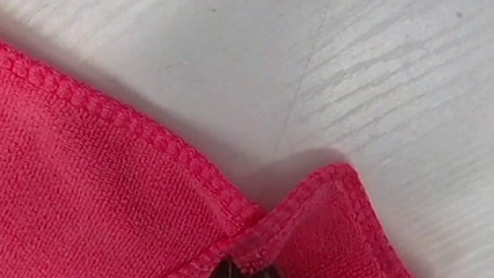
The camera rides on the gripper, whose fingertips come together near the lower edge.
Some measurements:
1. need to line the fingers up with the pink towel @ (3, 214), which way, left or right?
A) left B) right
A
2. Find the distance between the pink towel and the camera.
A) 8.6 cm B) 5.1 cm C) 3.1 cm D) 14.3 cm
D
